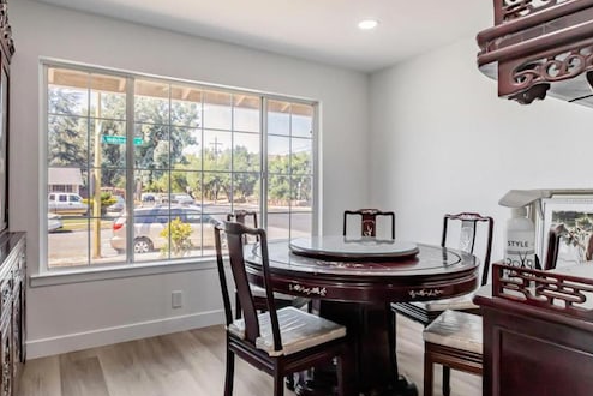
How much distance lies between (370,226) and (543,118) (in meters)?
1.56

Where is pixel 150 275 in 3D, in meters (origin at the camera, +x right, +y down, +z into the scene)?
(-1.24, 0.66, 3.41)

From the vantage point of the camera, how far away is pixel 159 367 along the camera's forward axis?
278cm

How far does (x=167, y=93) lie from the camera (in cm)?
358

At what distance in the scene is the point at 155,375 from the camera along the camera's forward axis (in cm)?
267

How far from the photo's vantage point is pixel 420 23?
3.33m

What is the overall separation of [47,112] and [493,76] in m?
3.16

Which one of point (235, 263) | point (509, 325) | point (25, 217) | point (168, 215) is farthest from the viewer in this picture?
point (168, 215)

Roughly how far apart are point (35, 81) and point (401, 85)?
334 centimetres

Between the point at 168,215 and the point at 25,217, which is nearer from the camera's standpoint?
the point at 25,217

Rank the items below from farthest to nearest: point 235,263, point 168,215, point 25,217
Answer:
point 168,215
point 25,217
point 235,263

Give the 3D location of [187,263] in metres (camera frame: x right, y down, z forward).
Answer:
(-0.97, 0.58, 3.58)

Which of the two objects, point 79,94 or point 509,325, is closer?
point 509,325

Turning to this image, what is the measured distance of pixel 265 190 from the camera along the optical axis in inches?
163

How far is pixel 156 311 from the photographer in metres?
3.43

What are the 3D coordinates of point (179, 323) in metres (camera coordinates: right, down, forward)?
(-1.02, 1.09, 3.51)

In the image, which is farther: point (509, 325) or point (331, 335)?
point (331, 335)

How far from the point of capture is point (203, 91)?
376 cm

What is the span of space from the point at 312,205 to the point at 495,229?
1.84 m

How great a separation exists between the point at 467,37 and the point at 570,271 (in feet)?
10.1

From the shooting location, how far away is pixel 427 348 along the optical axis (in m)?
2.07

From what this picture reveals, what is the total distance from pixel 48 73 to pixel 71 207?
1.04 m

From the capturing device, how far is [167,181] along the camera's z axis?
140 inches
